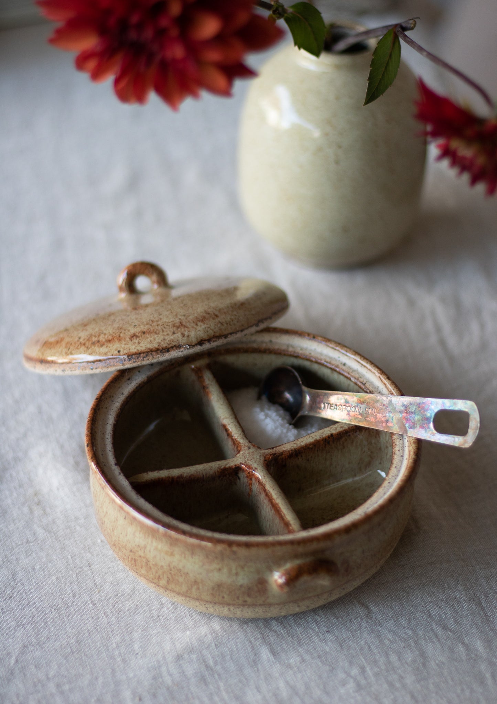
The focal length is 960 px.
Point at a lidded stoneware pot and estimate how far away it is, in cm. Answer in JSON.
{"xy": [209, 459], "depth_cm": 46.2}
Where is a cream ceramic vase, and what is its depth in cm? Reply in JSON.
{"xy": [329, 158], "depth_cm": 53.0}
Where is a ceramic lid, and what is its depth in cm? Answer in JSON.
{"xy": [153, 321], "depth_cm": 42.8}
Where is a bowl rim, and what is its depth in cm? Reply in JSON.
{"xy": [217, 538], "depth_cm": 37.5}
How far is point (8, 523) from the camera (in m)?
0.459
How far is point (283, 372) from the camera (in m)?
0.473
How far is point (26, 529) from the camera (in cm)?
45.7
